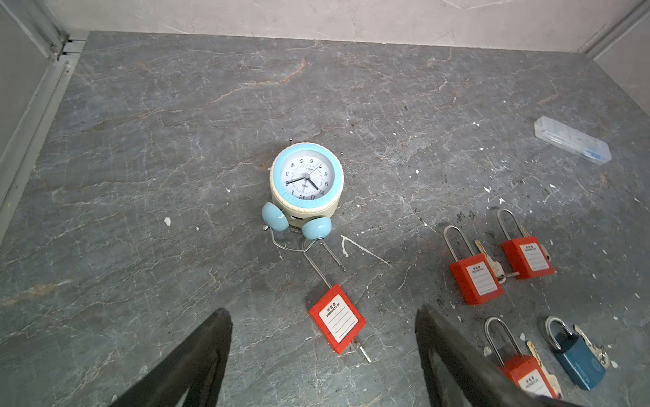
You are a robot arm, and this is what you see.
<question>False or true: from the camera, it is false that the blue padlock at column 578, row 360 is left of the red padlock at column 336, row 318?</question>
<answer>True.</answer>
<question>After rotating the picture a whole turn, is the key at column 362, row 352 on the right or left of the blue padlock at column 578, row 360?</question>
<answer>Left.</answer>
